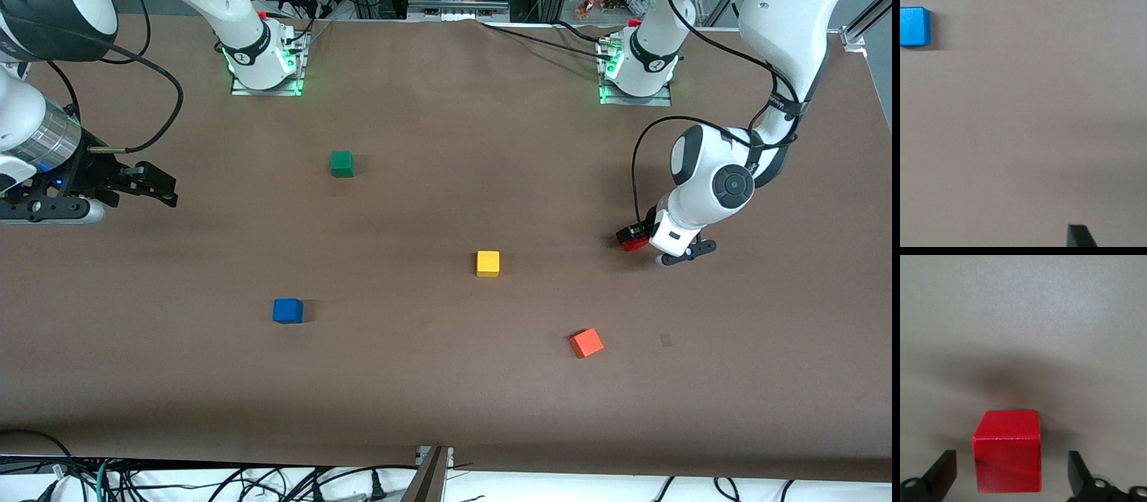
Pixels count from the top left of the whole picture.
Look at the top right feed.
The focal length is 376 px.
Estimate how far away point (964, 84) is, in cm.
54.2
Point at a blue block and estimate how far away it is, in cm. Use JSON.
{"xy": [908, 26], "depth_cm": 48.3}
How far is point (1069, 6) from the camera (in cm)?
52.2
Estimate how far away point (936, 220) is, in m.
0.57
